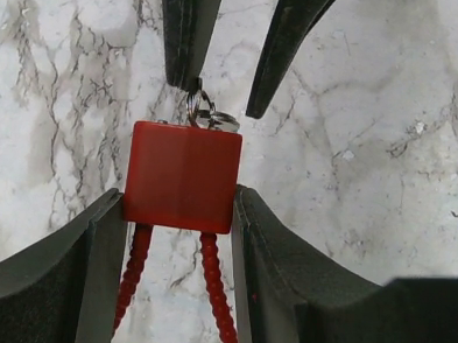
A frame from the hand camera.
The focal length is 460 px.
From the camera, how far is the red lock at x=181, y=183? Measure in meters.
Roughly 0.133 meters.
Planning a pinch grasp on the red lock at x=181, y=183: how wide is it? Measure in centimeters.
It's about 3.2 centimeters across.
